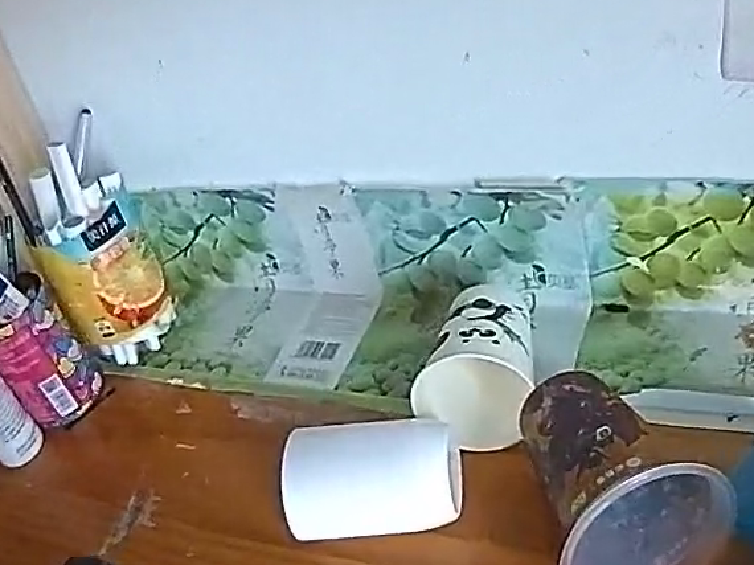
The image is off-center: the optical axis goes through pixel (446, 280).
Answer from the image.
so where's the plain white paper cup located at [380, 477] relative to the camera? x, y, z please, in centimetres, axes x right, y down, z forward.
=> (-4.3, 7.8, 41.8)
